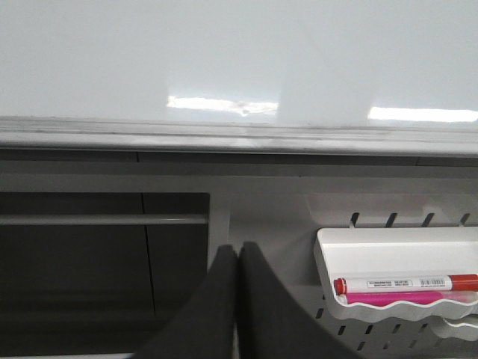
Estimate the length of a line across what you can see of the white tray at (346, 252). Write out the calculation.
True size ≈ 13.4 cm
Opposite edges: (320, 275), (462, 273)
Size in pixels = √((462 − 320)² + (275 − 273)²) = 142 px
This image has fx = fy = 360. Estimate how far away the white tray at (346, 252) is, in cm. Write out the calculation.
Depth = focal length × true size ÷ size in pixels = 360 × 13.4 ÷ 142 = 34.0 cm
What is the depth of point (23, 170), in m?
0.28
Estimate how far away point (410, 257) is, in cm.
36.2
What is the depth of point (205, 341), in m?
0.07
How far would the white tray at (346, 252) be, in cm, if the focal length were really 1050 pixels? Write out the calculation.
Depth = focal length × true size ÷ size in pixels = 1050 × 13.4 ÷ 142 = 99.1 cm
